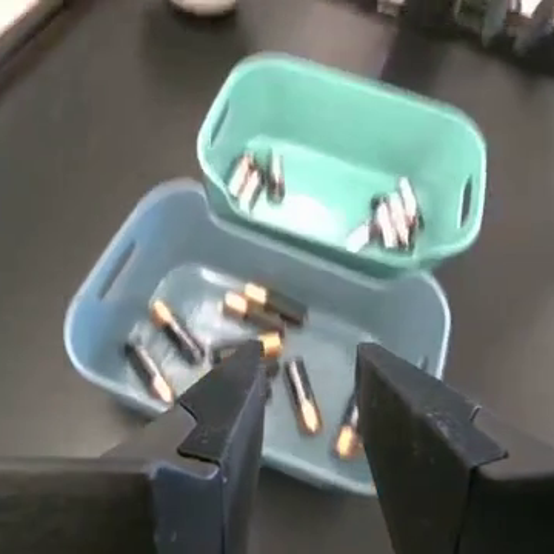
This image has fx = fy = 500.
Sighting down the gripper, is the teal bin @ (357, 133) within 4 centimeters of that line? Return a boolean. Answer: False
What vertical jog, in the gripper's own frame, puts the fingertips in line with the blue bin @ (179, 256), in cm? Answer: The gripper's vertical error to the blue bin @ (179, 256), expressed in its own frame, is 5.1 centimeters down.
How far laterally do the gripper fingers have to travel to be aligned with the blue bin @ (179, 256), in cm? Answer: From here, 7.3 centimeters to the left.
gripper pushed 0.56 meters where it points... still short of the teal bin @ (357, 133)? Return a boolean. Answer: False
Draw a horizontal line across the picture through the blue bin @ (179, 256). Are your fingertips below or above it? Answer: In the picture, the fingertips are below the blue bin @ (179, 256).
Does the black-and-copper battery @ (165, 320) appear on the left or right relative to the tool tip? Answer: Hmm, left.
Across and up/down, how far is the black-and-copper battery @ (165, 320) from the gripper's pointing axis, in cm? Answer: Shift 7.9 centimeters to the left and 8.6 centimeters down.
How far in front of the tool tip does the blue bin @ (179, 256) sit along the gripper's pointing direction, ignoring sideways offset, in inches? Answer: Looks like 9.9 inches.
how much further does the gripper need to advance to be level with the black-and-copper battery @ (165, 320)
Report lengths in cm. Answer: Estimated 21.5 centimeters.
